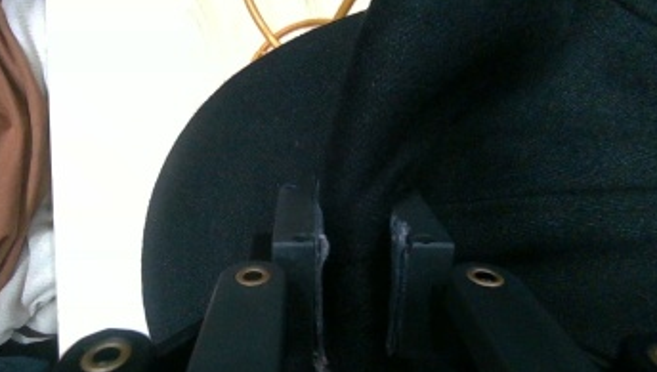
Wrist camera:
Query: How big is the depth gap between the surface at (119,44) and the surface at (465,313)?
Result: 0.302 meters
Query: Order the surface at (117,245) and the surface at (358,298) by distance to the camera: which is closest?
Result: The surface at (358,298)
Query: Estimate the real-world distance between the surface at (41,174) and the surface at (117,245).
Result: 0.109 meters
Query: Distance of the surface at (413,346) from the lens?
Result: 0.085 meters
